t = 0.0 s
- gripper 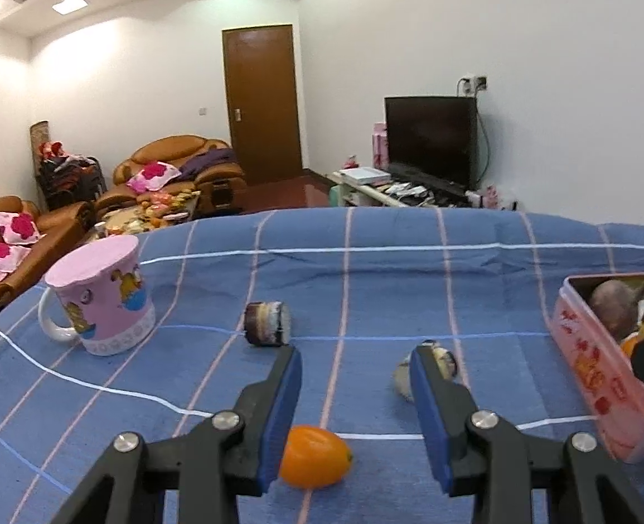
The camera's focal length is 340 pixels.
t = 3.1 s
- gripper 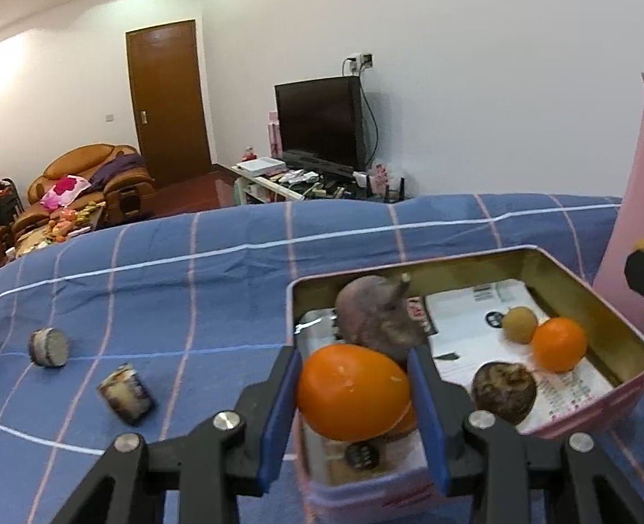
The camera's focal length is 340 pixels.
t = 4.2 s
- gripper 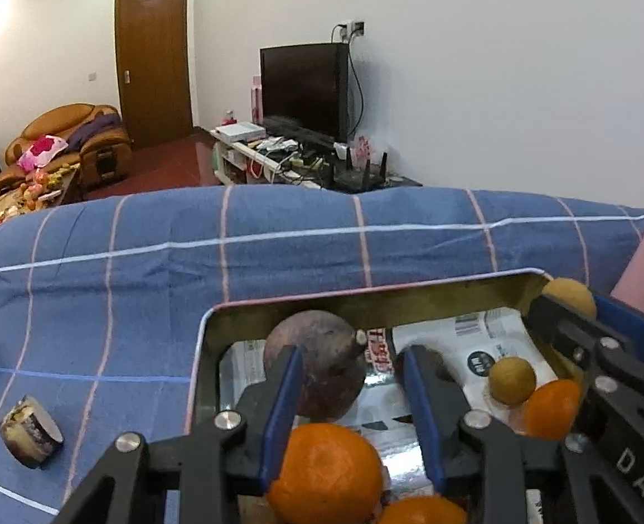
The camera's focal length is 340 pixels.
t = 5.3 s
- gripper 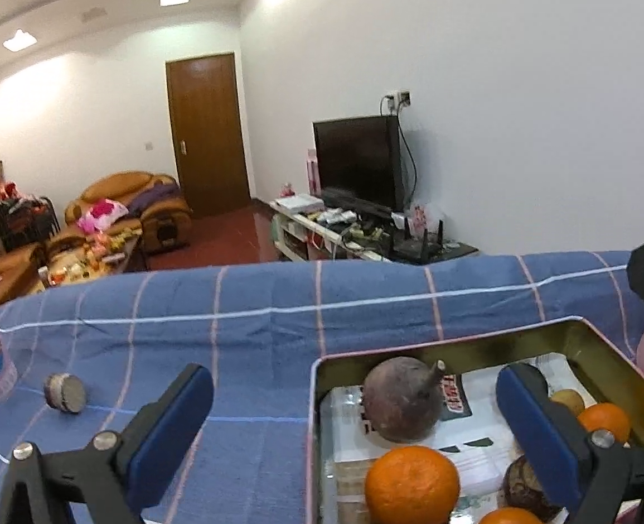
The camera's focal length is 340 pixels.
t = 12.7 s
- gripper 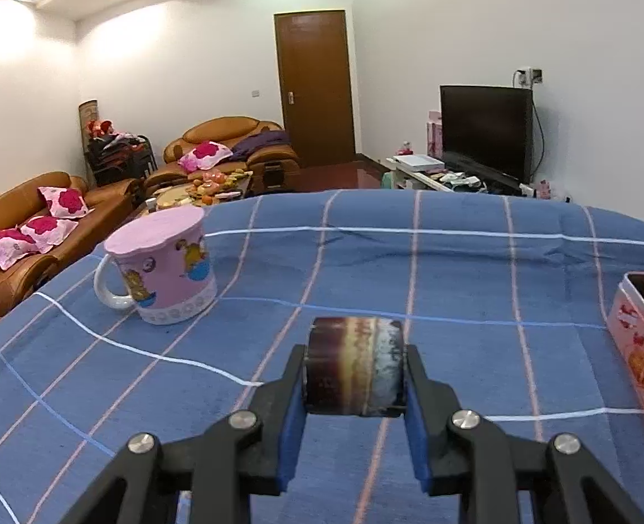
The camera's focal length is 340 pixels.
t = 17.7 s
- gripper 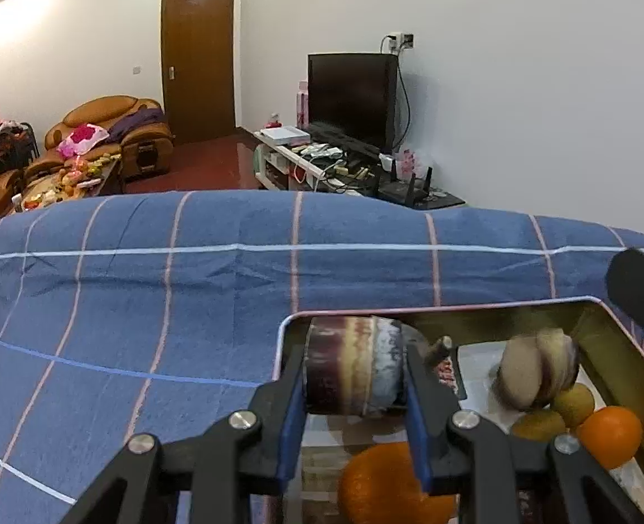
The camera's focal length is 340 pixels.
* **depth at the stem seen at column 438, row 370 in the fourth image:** 0.17m
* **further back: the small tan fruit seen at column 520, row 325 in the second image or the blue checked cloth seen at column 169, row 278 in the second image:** the blue checked cloth
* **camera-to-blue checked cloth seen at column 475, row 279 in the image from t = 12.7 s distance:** 0.27m
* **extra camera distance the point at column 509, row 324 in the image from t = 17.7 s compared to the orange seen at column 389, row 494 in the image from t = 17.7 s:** 0.08m
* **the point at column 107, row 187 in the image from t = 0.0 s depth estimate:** 3.57m
